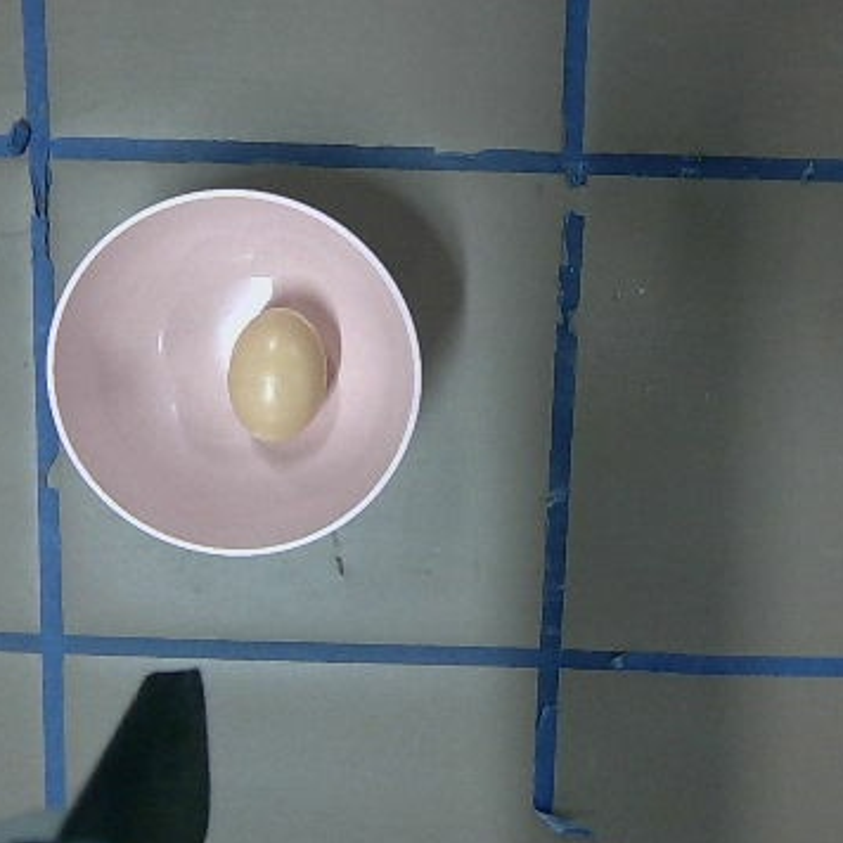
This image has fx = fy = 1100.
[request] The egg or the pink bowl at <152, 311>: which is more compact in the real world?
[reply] the egg
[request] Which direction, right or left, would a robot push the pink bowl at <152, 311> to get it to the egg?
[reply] right
